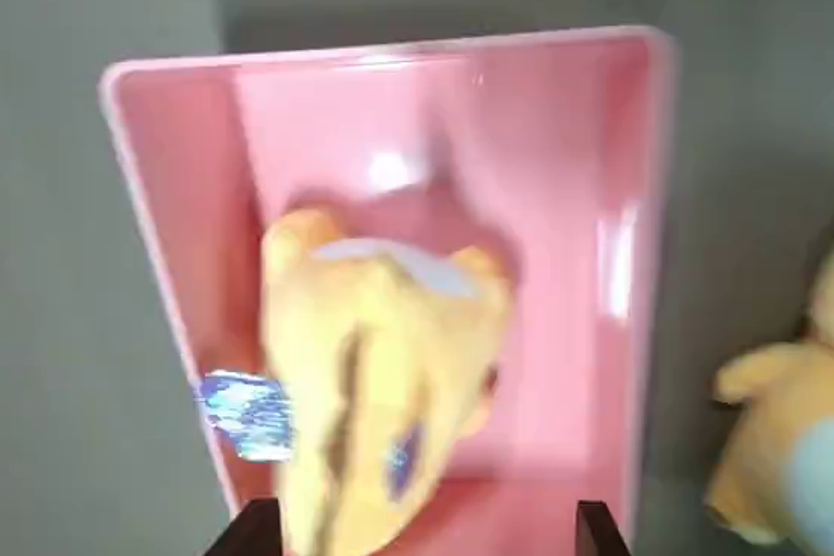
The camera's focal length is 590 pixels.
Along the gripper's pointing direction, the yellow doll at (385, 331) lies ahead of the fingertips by 13.1 cm.
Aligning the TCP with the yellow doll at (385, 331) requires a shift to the left.
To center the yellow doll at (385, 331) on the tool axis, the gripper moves 3.1 cm left and 3.1 cm up.
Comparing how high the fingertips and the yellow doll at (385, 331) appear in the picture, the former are lower.
